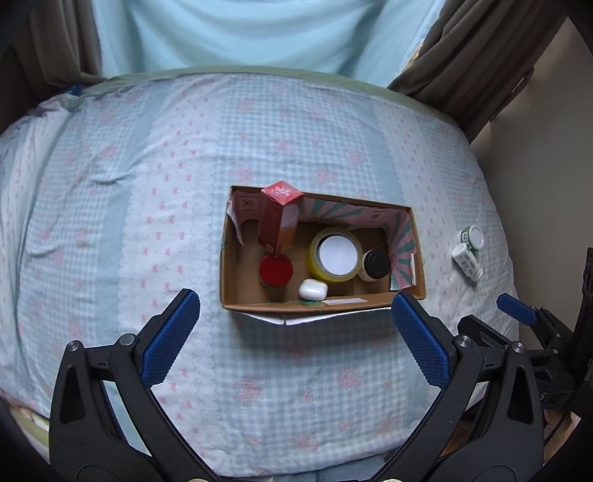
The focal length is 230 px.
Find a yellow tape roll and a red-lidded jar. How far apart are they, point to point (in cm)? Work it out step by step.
Yellow tape roll: at (336, 255), depth: about 37.7 cm
Red-lidded jar: at (275, 270), depth: about 34.5 cm
Difference across the image: about 10.1 cm
Depth difference = 37.7 - 34.5 = 3.2 cm
Straight-line distance = sqrt(difference across the image^2 + depth difference^2) = sqrt(10.1^2 + 3.2^2) = 10.6 cm
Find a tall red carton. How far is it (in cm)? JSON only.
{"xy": [278, 219], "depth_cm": 29.8}
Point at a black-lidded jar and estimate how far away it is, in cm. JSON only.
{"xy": [375, 264], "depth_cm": 37.6}
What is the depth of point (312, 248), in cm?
37.5
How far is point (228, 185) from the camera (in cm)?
42.1
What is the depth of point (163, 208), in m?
0.376
